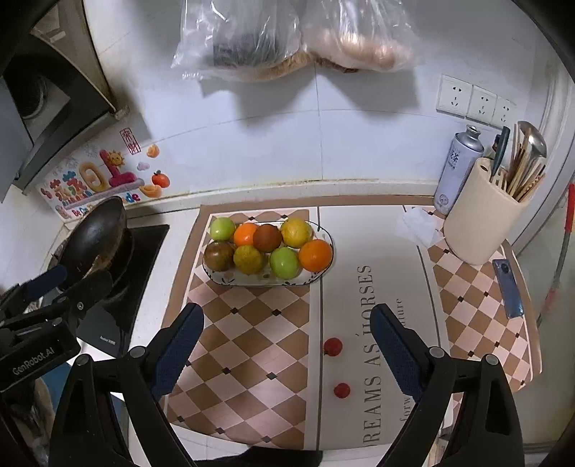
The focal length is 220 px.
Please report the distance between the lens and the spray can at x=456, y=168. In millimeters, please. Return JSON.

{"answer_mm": 367}

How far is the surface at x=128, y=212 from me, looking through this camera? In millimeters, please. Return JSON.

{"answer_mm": 626}

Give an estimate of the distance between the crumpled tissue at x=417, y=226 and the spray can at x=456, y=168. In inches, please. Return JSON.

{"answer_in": 6.8}

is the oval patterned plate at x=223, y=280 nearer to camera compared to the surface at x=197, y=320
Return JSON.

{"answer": false}

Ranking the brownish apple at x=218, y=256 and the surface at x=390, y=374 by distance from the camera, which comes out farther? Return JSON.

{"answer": "brownish apple at x=218, y=256"}

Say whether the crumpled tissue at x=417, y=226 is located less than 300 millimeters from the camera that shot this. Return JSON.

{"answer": false}

